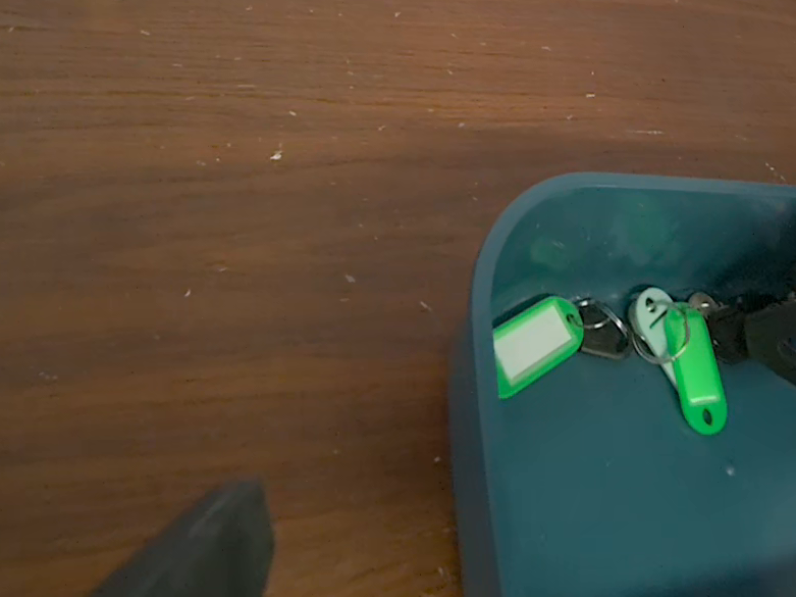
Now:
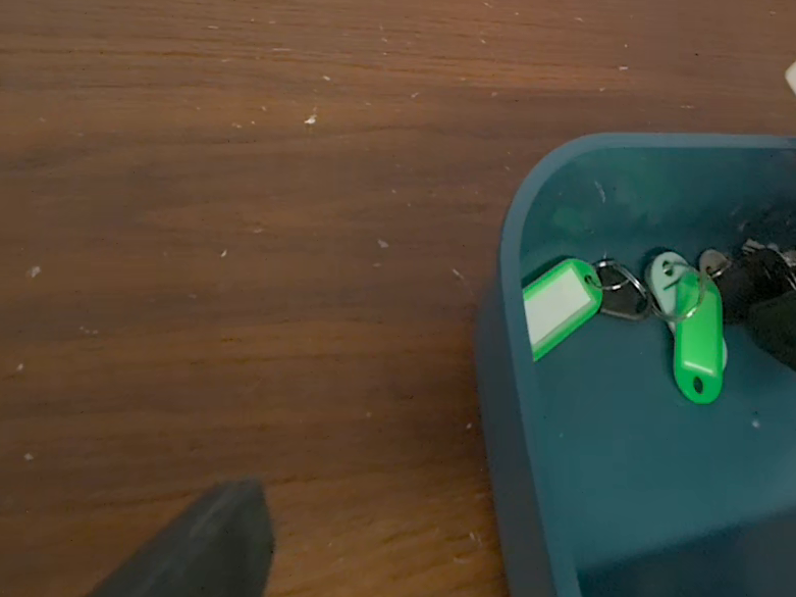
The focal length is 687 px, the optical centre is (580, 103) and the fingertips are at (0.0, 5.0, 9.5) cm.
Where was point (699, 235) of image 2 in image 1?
[683, 273]
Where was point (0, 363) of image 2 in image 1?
out of view
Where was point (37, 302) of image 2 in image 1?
out of view
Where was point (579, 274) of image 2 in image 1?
[560, 312]
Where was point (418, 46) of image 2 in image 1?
[385, 79]
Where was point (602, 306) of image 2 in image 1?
[583, 345]
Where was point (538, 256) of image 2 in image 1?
[517, 293]
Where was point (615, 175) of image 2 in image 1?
[596, 213]
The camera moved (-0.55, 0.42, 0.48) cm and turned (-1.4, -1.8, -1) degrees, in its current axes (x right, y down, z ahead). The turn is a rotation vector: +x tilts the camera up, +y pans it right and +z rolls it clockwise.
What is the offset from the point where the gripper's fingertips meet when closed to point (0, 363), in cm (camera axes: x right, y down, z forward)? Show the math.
Match in image 1: out of view, so can't triangulate
Depth ≈ 18.5 cm
Right of the camera ≈ -15.7 cm
Down from the camera ≈ 6.5 cm
Offset = (right, down, depth) − fingertips = (-15.7, 6.5, 18.5) − (0.0, 5.0, 9.5) = (-15.7, 1.5, 9.0) cm
Between the fingers? no
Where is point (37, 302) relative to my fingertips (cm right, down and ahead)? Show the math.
Match in image 1: out of view, so can't triangulate
Depth ≈ 19.6 cm
Right of the camera ≈ -15.5 cm
Down from the camera ≈ 5.2 cm
Offset = (right, down, depth) − fingertips = (-15.5, 5.2, 19.6) − (0.0, 5.0, 9.5) = (-15.5, 0.2, 10.1) cm
Between the fingers? no
